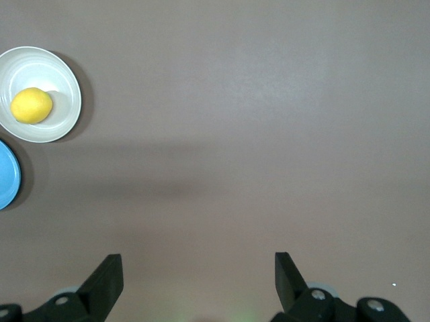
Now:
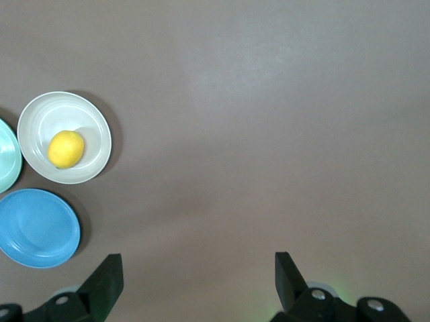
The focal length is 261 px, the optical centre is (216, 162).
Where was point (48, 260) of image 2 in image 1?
out of view
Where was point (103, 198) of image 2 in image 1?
[54, 163]
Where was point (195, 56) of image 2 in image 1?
[184, 63]
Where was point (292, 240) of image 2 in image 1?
[219, 262]
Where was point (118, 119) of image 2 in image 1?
[93, 95]
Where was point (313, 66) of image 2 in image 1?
[288, 110]
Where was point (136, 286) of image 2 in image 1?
[58, 258]
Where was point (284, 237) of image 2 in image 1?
[213, 257]
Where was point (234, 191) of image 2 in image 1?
[180, 199]
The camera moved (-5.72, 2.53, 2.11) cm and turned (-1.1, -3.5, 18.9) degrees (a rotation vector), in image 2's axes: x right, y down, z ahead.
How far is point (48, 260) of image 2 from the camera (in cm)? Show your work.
In image 1: out of view, so can't triangulate
Estimated depth ~ 61.4 cm
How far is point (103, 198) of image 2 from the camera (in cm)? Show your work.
In image 1: (54, 163)
Lens distortion: small
With the camera's turn undone = (54, 163) rotated by (1.1, 3.5, -18.9) degrees = (83, 206)
Disparity in x = 83 - 103 = -20 px
Pixels from centre = 83 - 216 = -133 px
Depth = (focal length * move right - pixels from centre * move ahead) / disparity = (261 * (-5.72) - (-133) * 2.11) / (-20) = (-1492.92 - (-280.63)) / (-20) = -1212.29 / (-20) = 60.6 cm
